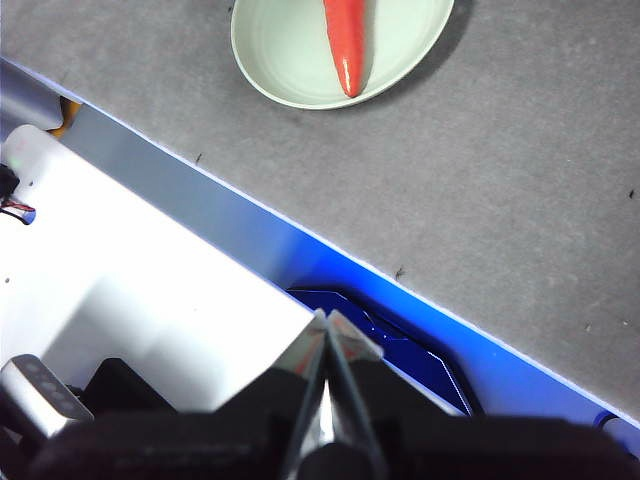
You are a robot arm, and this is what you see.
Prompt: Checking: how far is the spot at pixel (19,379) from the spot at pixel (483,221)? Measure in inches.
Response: Approx. 15.5 in.

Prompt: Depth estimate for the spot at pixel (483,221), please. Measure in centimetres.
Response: Approx. 32.5 cm.

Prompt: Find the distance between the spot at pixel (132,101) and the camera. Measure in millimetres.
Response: Approx. 458 mm.

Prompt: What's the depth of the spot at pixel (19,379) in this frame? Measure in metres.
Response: Approx. 0.375 m.

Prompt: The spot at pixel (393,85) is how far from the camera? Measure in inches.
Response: Approx. 13.9 in.

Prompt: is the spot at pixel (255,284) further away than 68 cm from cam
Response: Nope.

